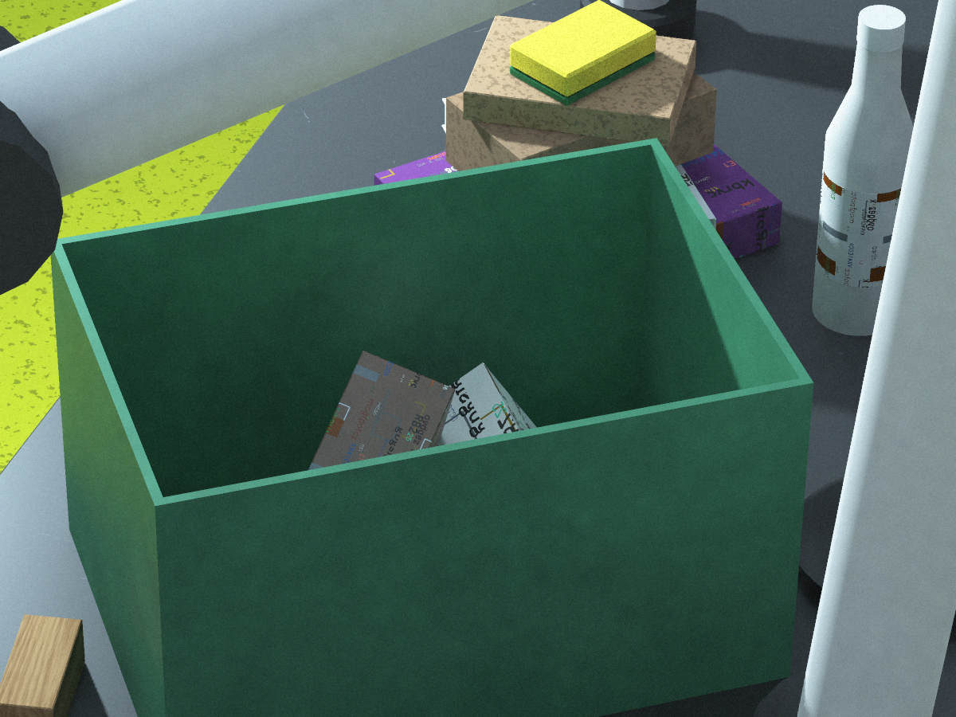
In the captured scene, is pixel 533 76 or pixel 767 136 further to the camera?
pixel 767 136

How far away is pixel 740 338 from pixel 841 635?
308 mm

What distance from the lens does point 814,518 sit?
236.7 centimetres

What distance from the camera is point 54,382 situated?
3.955 meters

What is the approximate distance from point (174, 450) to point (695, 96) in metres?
0.464

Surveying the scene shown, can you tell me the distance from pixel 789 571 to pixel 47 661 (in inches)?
17.16

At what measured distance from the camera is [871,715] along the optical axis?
6.513 feet

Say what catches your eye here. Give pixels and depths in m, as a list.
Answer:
- sponge (582, 52): 2.532 m

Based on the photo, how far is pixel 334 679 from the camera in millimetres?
2160

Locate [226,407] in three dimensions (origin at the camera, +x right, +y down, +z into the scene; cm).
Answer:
(-15.5, 3.0, 235.0)

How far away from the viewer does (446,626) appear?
7.095 ft

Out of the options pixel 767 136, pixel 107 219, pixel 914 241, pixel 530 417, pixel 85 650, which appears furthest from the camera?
pixel 107 219

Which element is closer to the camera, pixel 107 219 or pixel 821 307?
pixel 821 307

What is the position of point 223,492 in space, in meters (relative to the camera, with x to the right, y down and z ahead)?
(-0.137, 0.072, 2.056)

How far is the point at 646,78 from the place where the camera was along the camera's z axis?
2.552 metres

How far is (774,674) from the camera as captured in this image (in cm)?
226.7

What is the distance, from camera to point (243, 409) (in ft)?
7.727
